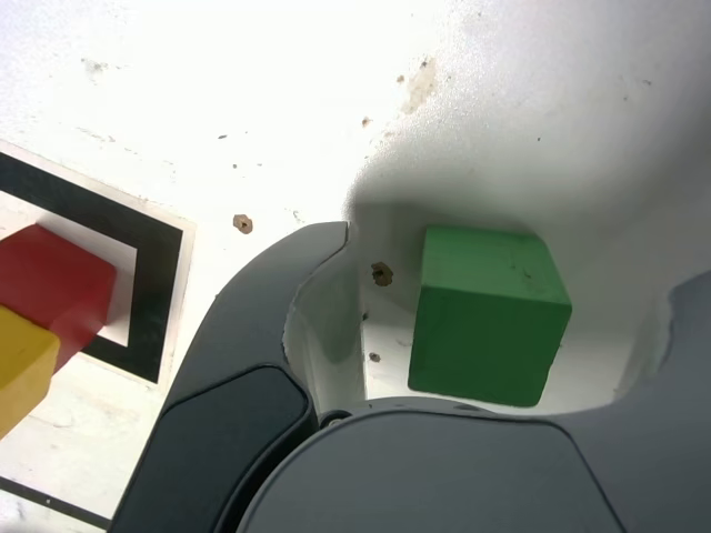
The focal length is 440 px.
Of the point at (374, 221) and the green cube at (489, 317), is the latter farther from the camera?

No

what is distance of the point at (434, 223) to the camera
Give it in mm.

150

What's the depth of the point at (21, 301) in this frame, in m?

0.156

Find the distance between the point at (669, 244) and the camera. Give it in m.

0.138

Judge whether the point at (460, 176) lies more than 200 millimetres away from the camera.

No

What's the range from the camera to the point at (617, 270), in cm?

14.5

